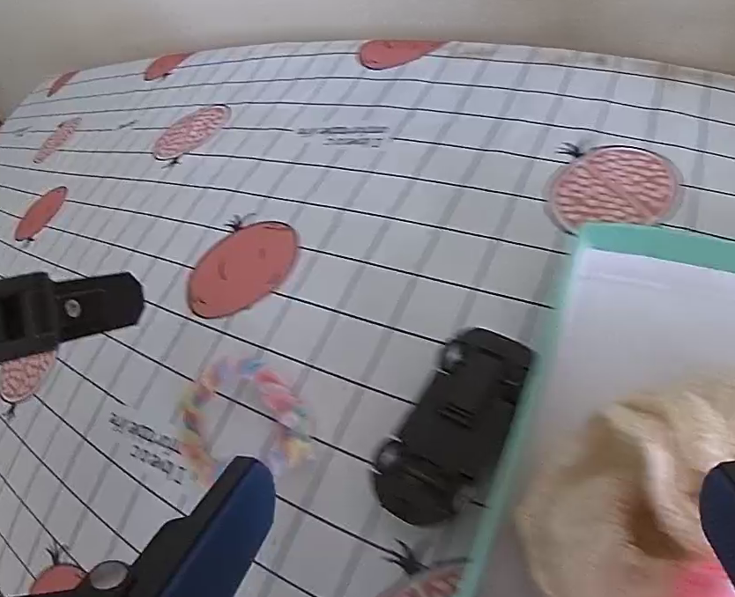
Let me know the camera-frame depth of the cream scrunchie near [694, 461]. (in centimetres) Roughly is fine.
It's about 13 cm away.
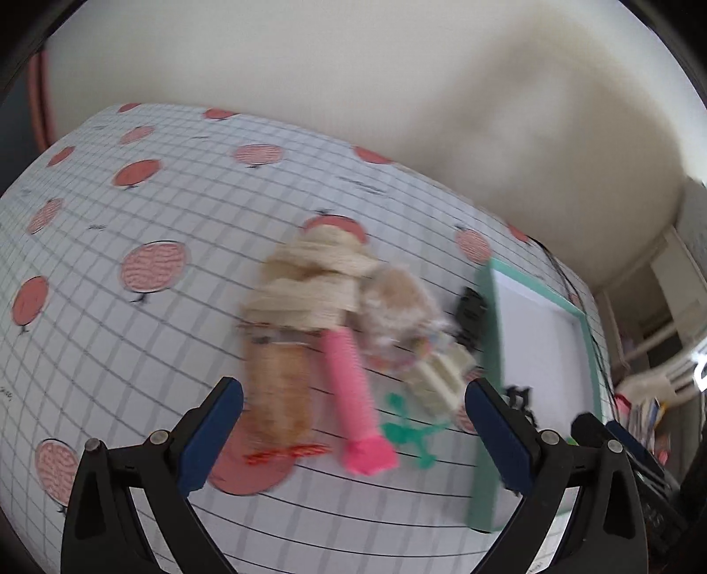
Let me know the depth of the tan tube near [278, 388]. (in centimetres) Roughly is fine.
It's about 18 cm away.
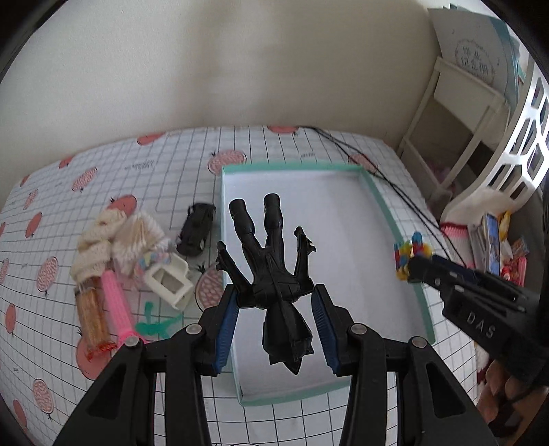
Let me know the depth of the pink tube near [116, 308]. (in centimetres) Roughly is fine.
It's about 18 cm away.
